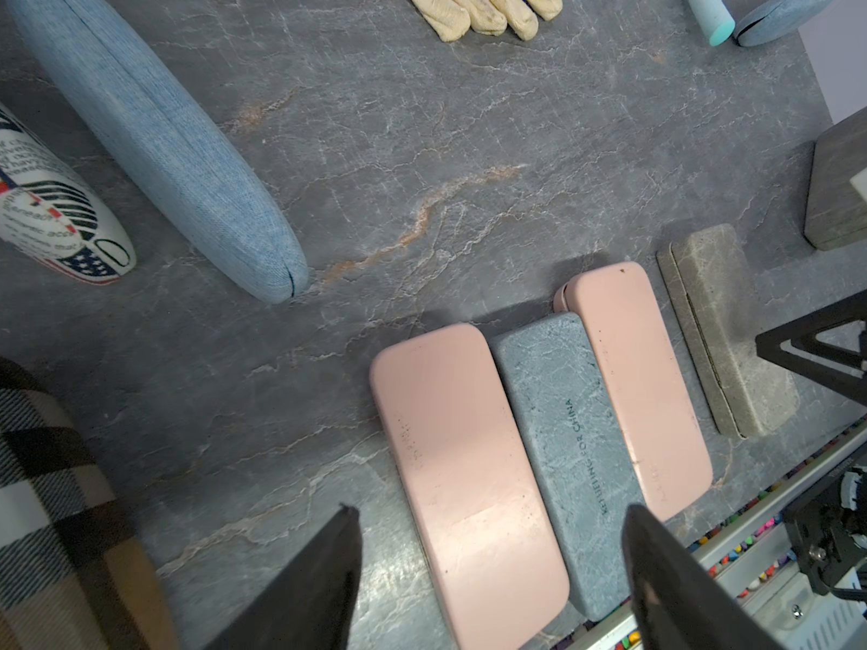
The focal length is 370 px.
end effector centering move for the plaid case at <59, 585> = Left: 13.6 cm, down: 3.6 cm
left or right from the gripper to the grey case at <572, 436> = Right
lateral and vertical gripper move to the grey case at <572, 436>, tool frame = Right: 5.3 cm, down: 6.8 cm
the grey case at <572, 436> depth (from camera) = 21.8 cm
